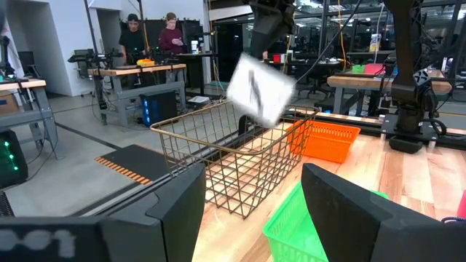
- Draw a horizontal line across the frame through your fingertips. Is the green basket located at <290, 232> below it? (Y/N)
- Y.
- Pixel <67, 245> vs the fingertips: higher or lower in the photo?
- Lower.
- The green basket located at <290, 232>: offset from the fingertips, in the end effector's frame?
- 0.063m right, then 0.177m down, then 0.153m forward.
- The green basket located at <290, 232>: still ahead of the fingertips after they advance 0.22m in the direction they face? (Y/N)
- N.
